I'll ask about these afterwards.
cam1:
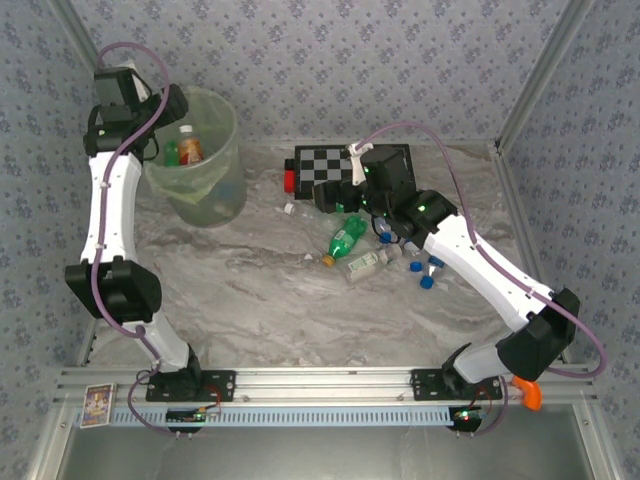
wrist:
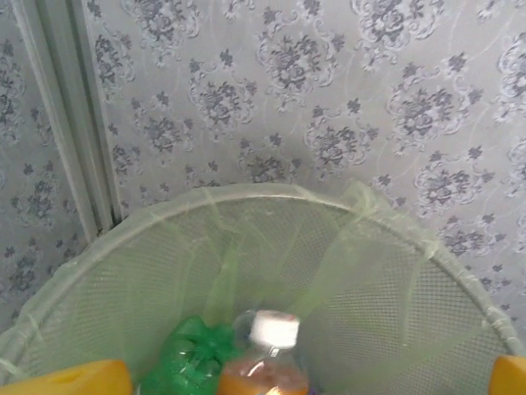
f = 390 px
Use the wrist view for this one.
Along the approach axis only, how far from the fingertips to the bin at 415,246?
Approximately 14.8 cm
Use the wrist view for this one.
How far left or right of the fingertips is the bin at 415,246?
Right by 6.8 cm
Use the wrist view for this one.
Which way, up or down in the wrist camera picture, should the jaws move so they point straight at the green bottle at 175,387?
Down
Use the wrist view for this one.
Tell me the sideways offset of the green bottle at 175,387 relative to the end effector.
Left by 9.1 cm
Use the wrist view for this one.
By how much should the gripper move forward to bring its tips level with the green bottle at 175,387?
Approximately 12.5 cm
